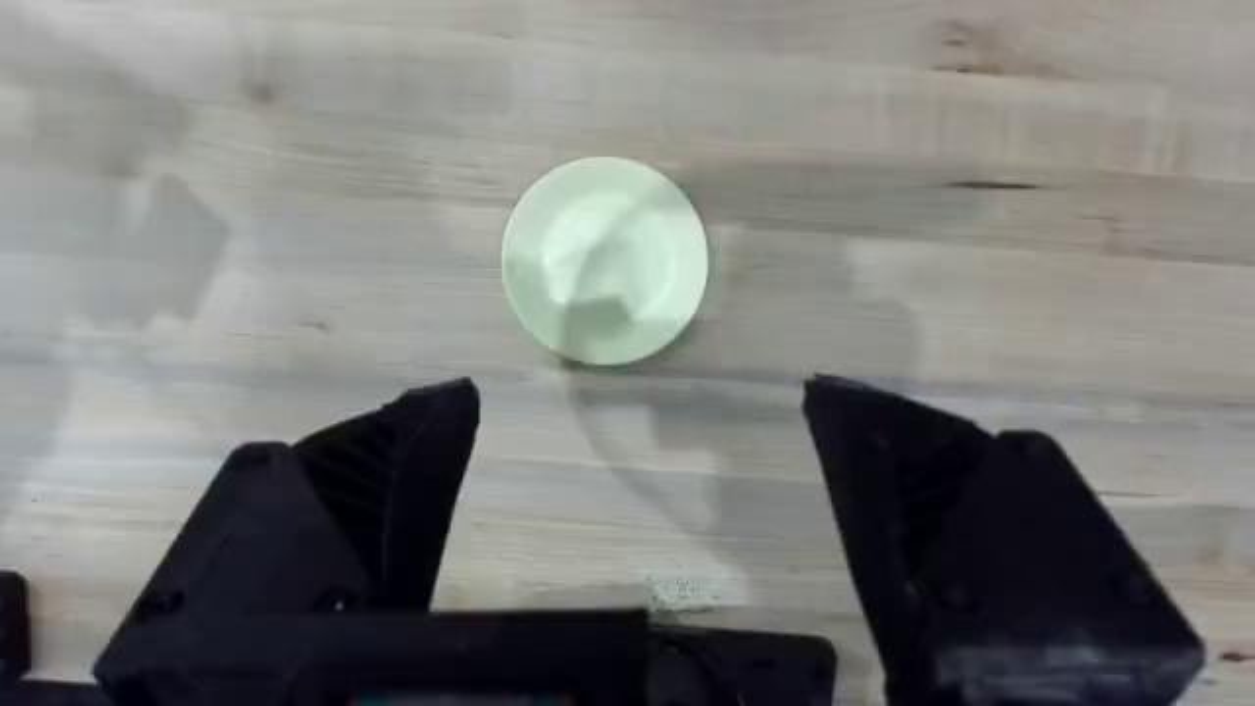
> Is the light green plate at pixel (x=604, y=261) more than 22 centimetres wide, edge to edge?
No.
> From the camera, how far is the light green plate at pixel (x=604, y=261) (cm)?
40.0 centimetres.
